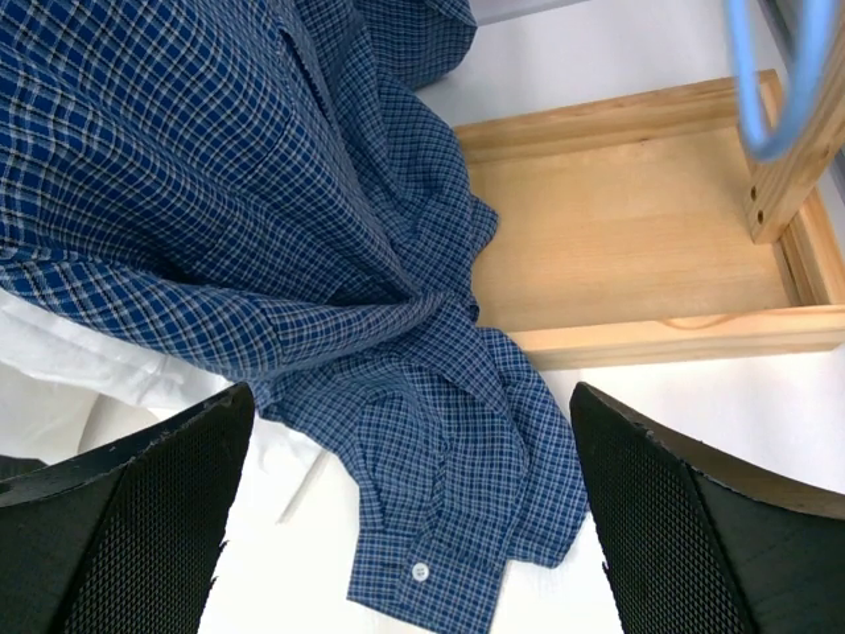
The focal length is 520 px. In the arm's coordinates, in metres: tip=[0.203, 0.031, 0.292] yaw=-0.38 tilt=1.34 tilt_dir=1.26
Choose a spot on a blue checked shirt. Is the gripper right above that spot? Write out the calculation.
Blue checked shirt: pixel (235, 194)
Going straight down, the gripper lands at: (510, 505)
Offset right in the picture ≈ -0.091 m
Offset up in the picture ≈ 0.109 m
Picture right, in the arm's axes = (cos(yaw), sin(yaw)) = (cos(-0.38), sin(-0.38)) = (0.929, -0.371)
Picture up, in the arm's axes = (-sin(yaw), cos(yaw)) = (0.371, 0.929)
Move = offset right · picture right + offset up · picture up = -0.091 · (0.929, -0.371) + 0.109 · (0.371, 0.929) = (-0.044, 0.135) m
New position = tip + move = (0.203, 0.031) + (-0.044, 0.135) = (0.159, 0.166) m
Distance to move = √((-0.044)² + 0.135²) = 0.142 m
Lined up (within 0.02 m)? 0.142 ≥ 0.02, so no
